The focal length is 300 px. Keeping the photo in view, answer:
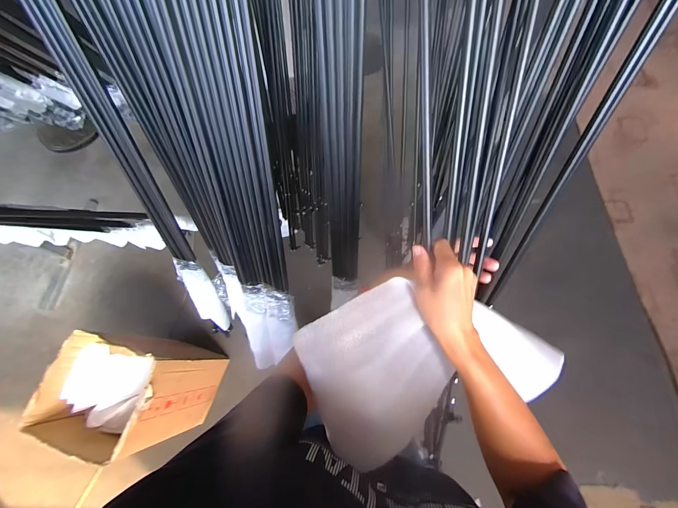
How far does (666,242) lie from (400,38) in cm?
166.2

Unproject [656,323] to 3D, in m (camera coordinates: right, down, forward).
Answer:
(1.360, 0.297, 1.303)

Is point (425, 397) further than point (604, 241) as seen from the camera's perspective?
No

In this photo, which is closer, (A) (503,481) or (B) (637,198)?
(A) (503,481)

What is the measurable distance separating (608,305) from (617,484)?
0.689 meters

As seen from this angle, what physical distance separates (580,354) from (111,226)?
5.928ft

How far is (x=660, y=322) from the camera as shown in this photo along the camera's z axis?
1.300 metres

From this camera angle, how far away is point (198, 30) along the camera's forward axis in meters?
0.469

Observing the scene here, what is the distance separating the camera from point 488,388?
0.322 m

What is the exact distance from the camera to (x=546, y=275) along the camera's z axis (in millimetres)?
1422

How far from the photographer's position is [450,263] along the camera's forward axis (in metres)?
0.324

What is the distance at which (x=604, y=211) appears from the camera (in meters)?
1.493

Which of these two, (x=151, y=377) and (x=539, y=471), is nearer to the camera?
(x=539, y=471)

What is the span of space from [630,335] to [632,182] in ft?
2.767

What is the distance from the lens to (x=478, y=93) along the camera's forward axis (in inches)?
21.74

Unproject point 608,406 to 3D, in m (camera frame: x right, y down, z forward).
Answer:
(1.077, 0.611, 1.216)

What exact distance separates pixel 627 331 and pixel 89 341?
2.041 meters

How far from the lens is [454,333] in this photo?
0.324 m

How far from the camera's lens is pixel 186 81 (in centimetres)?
48.2

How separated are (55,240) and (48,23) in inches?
39.98

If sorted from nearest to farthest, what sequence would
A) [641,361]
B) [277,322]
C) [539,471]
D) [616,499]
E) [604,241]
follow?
[539,471], [277,322], [616,499], [641,361], [604,241]

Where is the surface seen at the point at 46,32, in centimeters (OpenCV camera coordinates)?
(-32.8, -24.8, 33.9)

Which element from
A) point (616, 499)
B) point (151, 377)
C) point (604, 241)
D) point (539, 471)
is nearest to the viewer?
point (539, 471)
